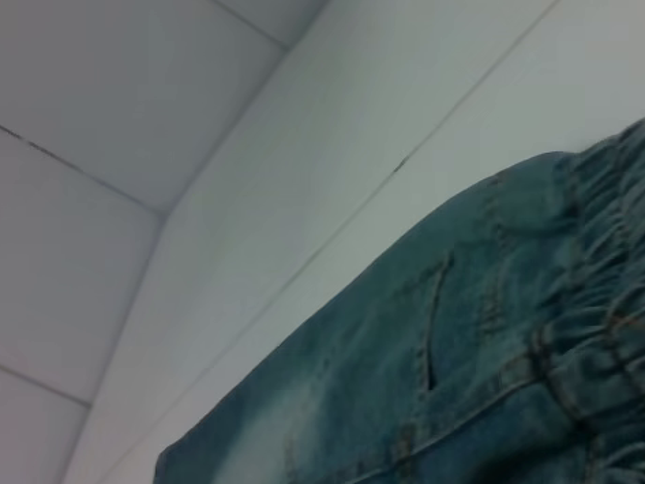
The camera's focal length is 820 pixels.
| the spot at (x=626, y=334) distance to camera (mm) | 219 |
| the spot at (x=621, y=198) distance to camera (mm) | 274 |
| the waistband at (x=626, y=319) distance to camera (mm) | 220 |
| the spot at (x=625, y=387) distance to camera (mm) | 220 |
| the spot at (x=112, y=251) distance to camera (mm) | 1300 |
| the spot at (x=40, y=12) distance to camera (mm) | 1166 |
